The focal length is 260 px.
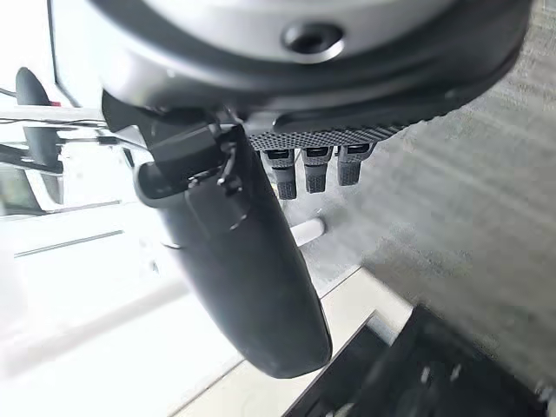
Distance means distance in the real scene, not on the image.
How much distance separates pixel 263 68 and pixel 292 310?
6.1 centimetres

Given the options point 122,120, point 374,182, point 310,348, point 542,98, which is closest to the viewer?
point 122,120

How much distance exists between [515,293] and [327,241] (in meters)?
0.463

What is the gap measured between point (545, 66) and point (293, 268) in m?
0.676

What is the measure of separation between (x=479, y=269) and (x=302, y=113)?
0.718m

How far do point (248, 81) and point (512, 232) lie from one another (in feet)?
2.302

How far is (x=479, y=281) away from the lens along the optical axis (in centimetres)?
60.2

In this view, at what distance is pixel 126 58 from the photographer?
4.6 centimetres

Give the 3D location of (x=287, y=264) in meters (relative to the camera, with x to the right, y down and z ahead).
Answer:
(0.003, 0.013, 0.071)

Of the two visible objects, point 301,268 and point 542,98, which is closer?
point 301,268

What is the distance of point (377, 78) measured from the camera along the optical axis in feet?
0.168

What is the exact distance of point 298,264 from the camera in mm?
74

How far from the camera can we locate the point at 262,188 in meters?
0.067

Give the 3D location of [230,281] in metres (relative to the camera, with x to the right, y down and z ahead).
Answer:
(-0.012, 0.016, 0.066)

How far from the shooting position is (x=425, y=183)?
0.624m

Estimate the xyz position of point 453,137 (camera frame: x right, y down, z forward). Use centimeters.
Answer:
(38.4, -17.6, 56.5)

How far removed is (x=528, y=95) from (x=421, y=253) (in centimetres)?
38.7

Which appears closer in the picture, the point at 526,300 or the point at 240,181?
the point at 240,181

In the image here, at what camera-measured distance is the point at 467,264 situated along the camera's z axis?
60.8 cm

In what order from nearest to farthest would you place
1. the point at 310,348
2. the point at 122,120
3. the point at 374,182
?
the point at 122,120 < the point at 310,348 < the point at 374,182

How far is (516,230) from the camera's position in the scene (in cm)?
53.7

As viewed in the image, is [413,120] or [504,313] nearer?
[413,120]

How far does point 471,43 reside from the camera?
1.89 inches
